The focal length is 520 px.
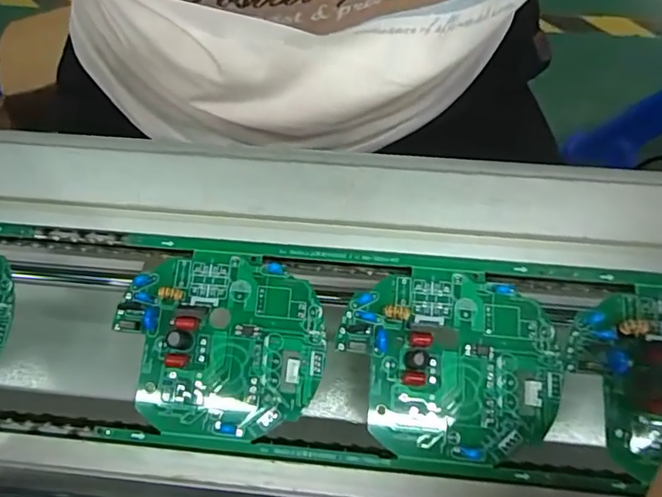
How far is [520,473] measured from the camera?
23.0 centimetres

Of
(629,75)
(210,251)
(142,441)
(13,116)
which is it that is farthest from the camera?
(629,75)

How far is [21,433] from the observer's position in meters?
0.224

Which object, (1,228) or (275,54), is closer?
(1,228)

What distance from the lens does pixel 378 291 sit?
0.812 feet

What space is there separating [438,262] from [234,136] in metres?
0.184

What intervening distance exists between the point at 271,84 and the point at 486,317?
0.174 meters

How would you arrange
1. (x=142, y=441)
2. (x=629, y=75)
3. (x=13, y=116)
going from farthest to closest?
1. (x=629, y=75)
2. (x=13, y=116)
3. (x=142, y=441)

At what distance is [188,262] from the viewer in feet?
0.813

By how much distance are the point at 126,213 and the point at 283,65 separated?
0.120m

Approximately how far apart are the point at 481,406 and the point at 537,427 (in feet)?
0.079

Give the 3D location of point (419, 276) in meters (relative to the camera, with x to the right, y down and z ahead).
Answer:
(0.041, 0.013, 0.249)

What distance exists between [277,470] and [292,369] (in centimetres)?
4.3

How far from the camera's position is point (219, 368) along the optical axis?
236 millimetres

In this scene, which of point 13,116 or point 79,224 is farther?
point 13,116

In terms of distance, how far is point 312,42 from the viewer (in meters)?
0.275

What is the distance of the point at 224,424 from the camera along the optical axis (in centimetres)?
23.0

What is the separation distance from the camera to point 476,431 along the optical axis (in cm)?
23.3

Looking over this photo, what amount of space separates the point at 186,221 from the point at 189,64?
107 millimetres

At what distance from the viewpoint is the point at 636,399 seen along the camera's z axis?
0.237 metres

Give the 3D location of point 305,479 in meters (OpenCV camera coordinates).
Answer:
(-0.011, 0.098, 0.220)

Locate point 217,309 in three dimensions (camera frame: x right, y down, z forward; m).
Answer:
(-0.054, 0.029, 0.242)
